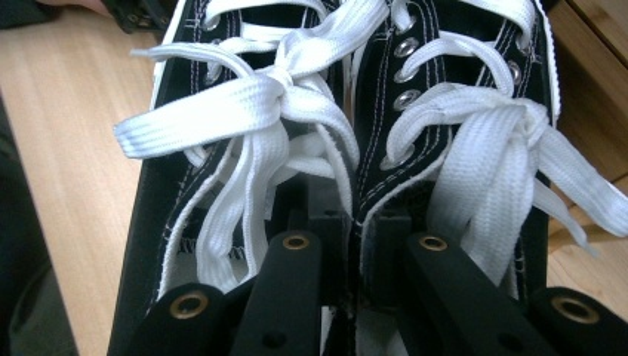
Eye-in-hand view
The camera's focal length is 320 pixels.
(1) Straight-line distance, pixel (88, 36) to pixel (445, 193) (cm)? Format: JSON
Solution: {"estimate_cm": 34.2}
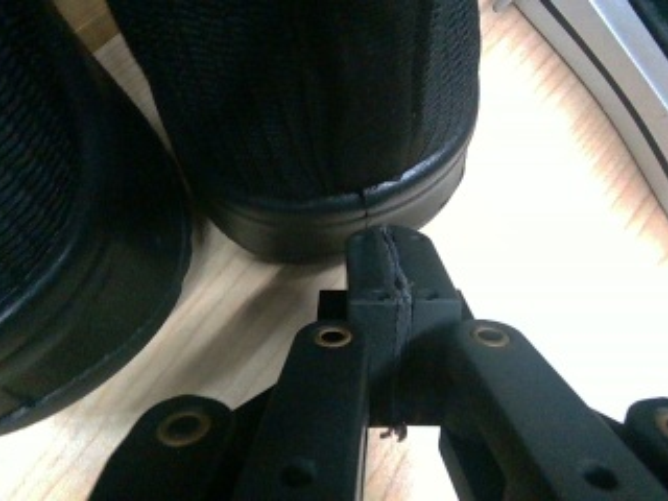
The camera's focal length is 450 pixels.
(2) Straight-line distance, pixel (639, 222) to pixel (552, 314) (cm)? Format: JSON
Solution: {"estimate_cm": 4.2}
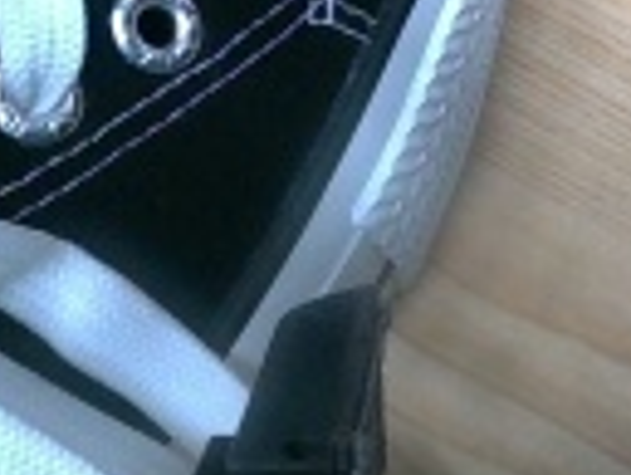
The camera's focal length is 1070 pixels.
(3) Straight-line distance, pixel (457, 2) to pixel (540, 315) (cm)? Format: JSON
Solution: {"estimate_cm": 4.6}
